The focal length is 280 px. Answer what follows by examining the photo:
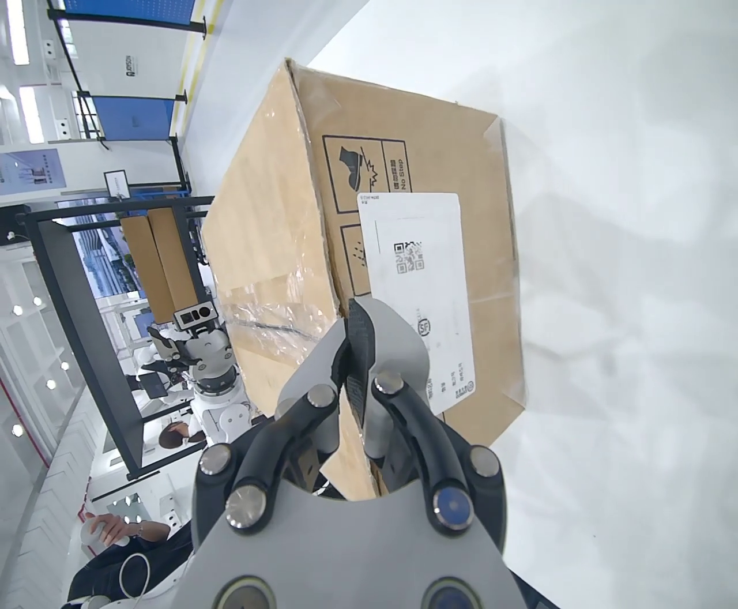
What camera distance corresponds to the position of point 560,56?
0.484 feet

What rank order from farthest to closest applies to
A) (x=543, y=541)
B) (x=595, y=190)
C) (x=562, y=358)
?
(x=543, y=541)
(x=562, y=358)
(x=595, y=190)

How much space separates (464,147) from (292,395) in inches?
7.03

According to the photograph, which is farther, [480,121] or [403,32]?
[403,32]

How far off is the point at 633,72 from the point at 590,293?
0.13 metres

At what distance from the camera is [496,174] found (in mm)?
192

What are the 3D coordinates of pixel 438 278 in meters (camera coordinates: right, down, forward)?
(0.047, -0.016, 0.167)

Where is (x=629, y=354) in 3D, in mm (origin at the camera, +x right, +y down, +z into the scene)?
(172, 30, 167)

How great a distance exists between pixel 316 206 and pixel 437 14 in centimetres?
21.7

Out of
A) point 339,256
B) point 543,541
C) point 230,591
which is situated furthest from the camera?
point 543,541

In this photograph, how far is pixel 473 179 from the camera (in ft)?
0.59

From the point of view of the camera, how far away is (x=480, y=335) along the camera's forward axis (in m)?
0.19

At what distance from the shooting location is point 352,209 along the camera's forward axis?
0.409 ft

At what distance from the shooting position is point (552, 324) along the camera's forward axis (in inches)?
7.96

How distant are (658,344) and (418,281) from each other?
14.9 centimetres

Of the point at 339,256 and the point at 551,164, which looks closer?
the point at 339,256

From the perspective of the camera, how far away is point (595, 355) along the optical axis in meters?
0.18

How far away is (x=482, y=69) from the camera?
0.607ft

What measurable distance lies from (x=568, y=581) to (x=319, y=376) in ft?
1.16

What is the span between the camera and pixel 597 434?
19.6 cm

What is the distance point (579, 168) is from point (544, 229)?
0.04 meters

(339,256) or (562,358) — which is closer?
(339,256)

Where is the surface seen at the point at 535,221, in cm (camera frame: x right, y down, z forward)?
(12.5, -6.0, 19.1)
